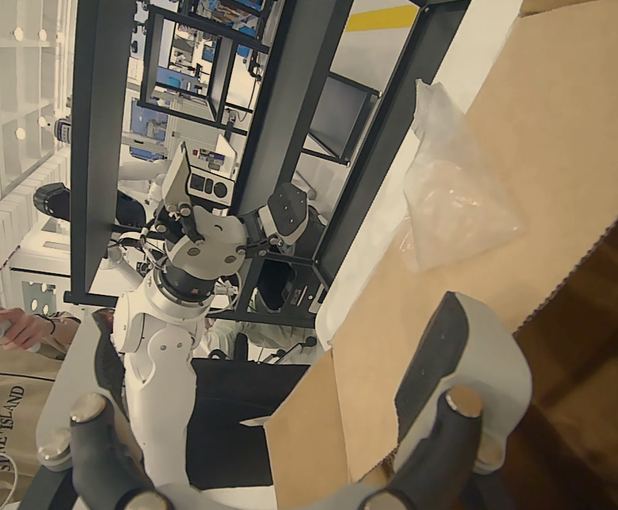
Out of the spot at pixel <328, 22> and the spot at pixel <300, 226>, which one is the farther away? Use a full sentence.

Given the spot at pixel <328, 22> and the spot at pixel <300, 226>, the farther one from the lens is the spot at pixel <328, 22>.

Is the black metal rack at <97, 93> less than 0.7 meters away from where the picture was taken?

yes

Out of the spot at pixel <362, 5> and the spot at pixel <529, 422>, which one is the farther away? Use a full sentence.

Of the spot at pixel <362, 5> and the spot at pixel <529, 422>, the one farther from the camera is the spot at pixel <362, 5>.

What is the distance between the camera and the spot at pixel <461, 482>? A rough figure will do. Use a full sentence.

The spot at pixel <461, 482> lies at roughly 0.06 meters from the camera.

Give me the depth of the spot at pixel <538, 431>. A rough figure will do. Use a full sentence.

Along the camera's viewing axis, the spot at pixel <538, 431> is 0.26 meters out.

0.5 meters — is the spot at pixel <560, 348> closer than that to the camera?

yes

